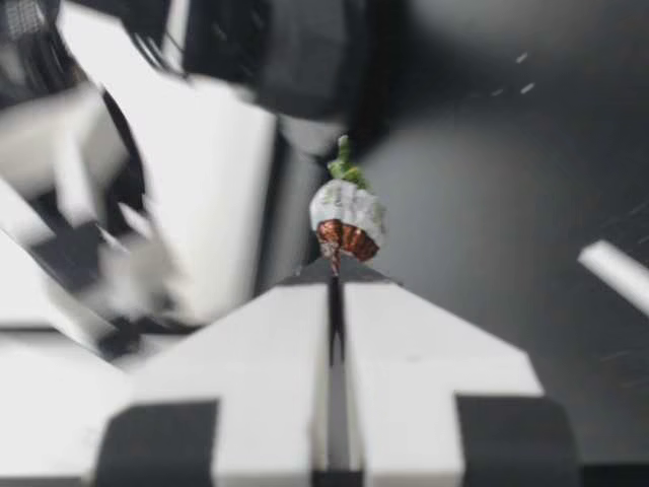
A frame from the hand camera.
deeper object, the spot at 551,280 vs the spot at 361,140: spot at 361,140
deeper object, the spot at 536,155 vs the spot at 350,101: spot at 350,101
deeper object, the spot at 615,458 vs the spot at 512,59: spot at 512,59
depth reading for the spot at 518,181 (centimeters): 39.4
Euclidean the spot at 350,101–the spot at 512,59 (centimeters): 19.9
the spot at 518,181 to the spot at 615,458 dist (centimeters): 16.4
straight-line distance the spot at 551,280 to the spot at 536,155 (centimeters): 7.4
